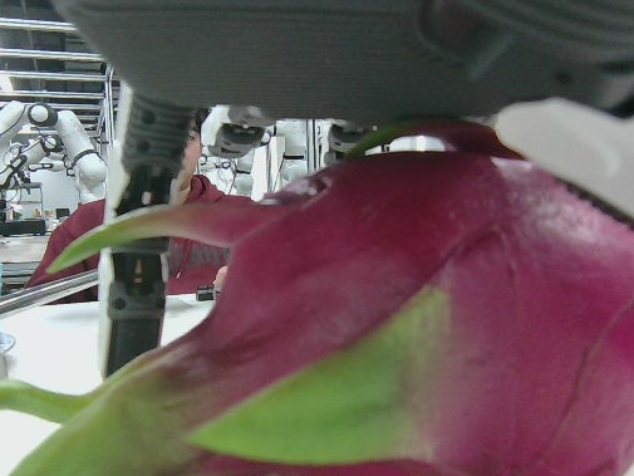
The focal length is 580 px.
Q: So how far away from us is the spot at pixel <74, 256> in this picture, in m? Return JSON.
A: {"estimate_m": 0.126}
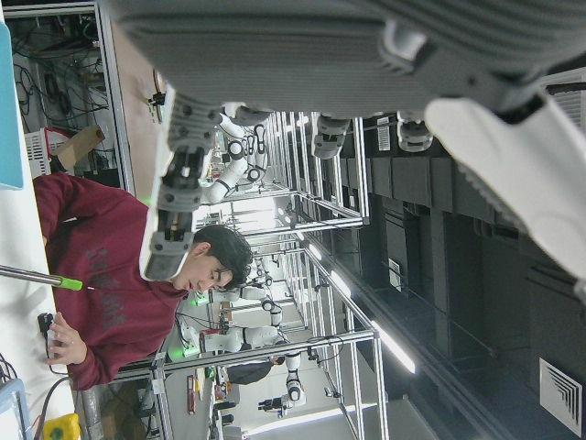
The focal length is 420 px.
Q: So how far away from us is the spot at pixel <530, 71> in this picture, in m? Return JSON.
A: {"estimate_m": 0.072}
